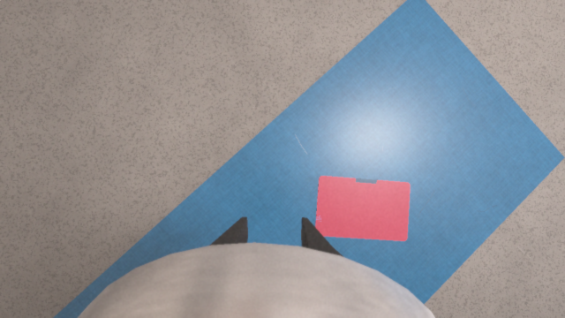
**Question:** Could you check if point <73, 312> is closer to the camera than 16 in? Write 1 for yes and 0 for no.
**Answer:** 1

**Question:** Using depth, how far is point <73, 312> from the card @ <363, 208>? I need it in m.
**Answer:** Approximately 0.262 m.

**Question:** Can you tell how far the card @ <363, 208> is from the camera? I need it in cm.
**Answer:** The depth is 20.3 cm.

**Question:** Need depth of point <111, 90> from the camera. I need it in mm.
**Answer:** Roughly 195 mm from the viewpoint.

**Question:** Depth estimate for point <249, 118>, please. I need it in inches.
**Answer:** That's 7.9 in.

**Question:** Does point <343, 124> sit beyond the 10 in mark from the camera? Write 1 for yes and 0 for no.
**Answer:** 0

